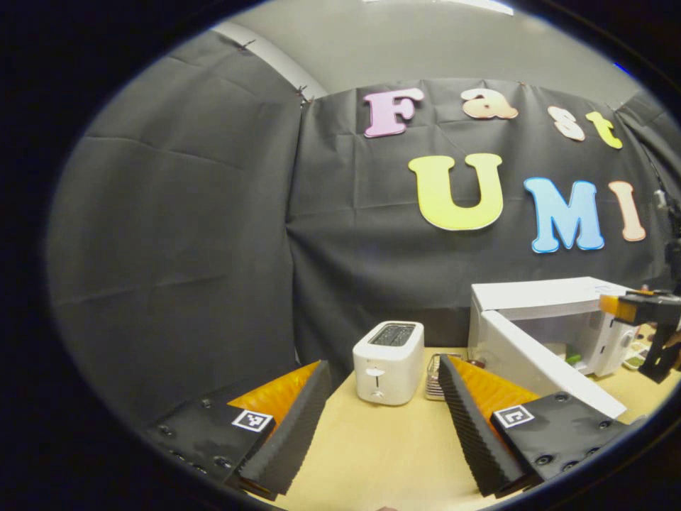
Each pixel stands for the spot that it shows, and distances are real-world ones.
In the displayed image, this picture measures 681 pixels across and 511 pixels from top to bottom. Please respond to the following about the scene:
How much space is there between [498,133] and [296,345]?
1.35 meters

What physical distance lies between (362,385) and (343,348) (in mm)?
447

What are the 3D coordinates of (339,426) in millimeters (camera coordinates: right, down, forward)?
(-25, 403, 349)

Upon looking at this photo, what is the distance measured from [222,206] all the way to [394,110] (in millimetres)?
877

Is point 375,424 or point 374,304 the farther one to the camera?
point 374,304

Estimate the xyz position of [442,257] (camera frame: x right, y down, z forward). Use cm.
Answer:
(34.1, 0.6, 70.8)

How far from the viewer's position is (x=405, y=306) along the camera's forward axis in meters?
0.75

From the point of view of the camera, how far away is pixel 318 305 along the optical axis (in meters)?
0.90

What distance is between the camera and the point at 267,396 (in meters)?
0.10

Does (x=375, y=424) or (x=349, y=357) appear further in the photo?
(x=349, y=357)

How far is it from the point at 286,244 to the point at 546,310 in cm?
89.7

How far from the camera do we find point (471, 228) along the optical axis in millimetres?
664

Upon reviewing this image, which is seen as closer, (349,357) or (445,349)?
(445,349)

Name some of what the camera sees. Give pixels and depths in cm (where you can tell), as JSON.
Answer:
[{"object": "small rack", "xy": [434, 376]}, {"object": "white toaster", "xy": [388, 360], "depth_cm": 40.8}, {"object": "microwave", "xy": [550, 305], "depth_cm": 27.9}]

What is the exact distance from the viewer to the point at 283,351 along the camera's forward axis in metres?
0.81

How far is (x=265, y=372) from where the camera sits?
71.7cm

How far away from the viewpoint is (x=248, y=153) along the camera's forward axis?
770mm

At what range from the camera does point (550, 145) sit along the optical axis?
50.9cm
